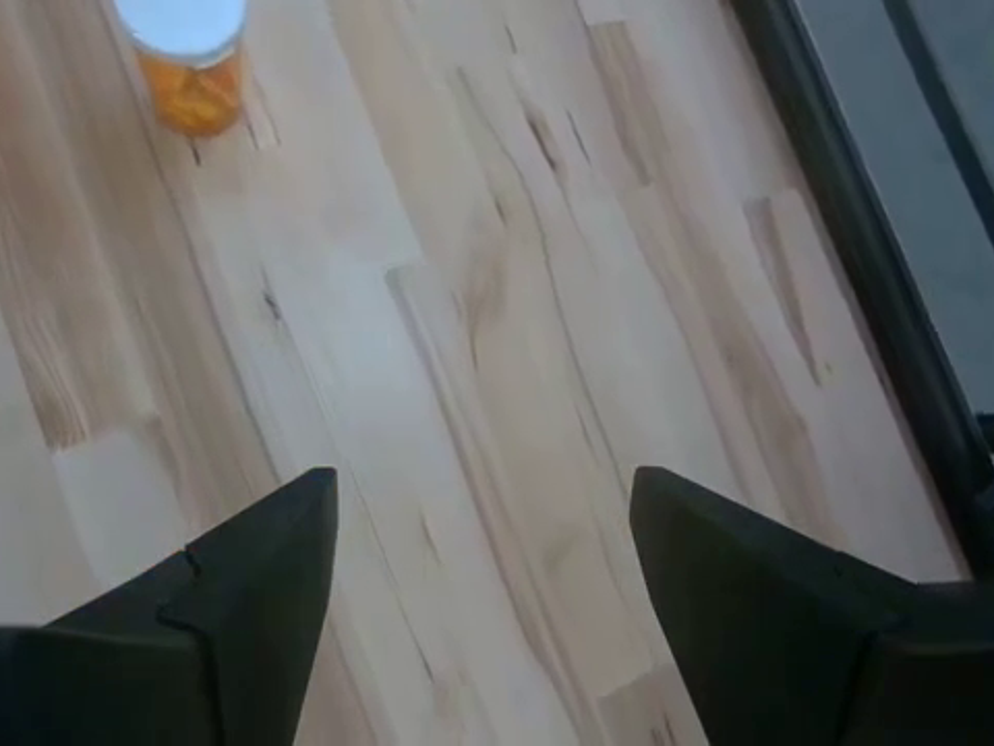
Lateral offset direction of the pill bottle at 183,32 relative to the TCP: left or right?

left

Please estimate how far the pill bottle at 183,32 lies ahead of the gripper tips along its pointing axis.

6.5 inches

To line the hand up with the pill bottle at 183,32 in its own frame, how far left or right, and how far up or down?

3.7 inches left, then 3.4 inches up

